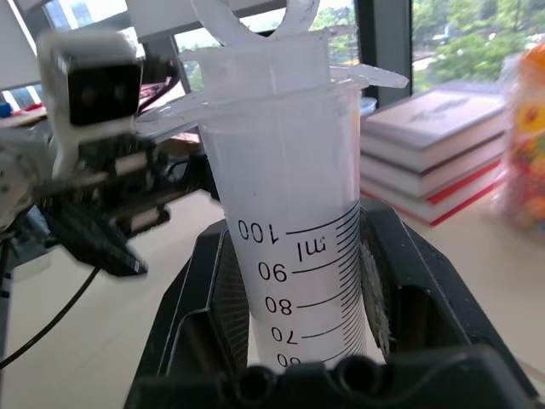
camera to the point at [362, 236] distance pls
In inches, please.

3

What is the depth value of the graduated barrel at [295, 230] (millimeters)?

71

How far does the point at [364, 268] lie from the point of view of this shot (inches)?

3

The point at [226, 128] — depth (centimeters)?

7

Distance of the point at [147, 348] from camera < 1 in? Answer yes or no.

no

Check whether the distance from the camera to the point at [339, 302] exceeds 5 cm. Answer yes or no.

yes

